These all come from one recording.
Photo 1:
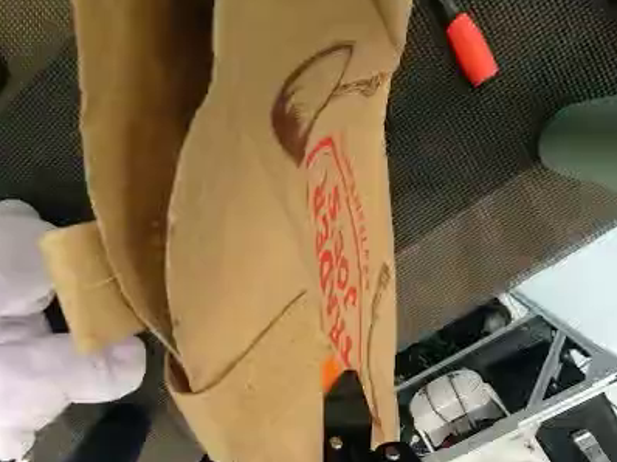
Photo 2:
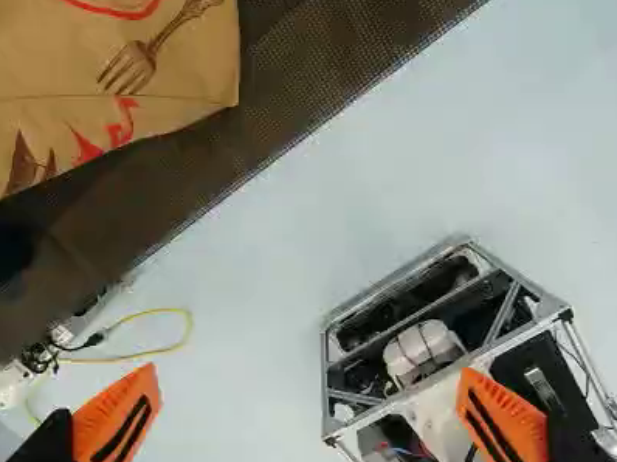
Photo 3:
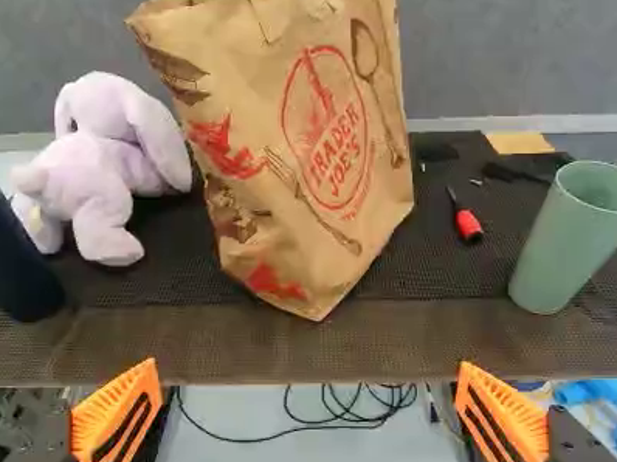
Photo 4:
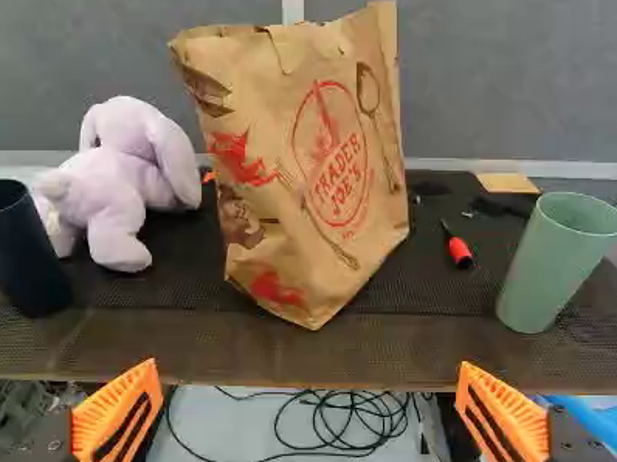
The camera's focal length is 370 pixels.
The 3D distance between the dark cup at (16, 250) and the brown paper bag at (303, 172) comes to 36 centimetres.
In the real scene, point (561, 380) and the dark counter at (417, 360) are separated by 17 centimetres, point to point.
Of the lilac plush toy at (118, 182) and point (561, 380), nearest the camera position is point (561, 380).
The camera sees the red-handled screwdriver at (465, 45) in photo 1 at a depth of 39 centimetres.
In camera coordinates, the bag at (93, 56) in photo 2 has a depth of 29 centimetres.
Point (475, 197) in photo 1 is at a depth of 44 centimetres.
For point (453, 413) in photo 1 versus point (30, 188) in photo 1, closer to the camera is point (30, 188) in photo 1.
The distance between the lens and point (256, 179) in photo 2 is 117 centimetres.
